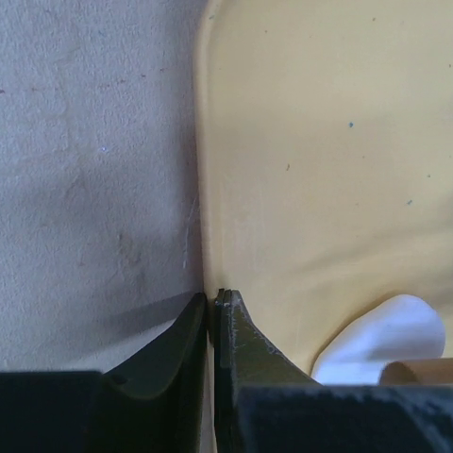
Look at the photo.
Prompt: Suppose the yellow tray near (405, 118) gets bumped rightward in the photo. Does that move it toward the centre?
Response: No

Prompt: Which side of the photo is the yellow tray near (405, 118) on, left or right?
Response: Right

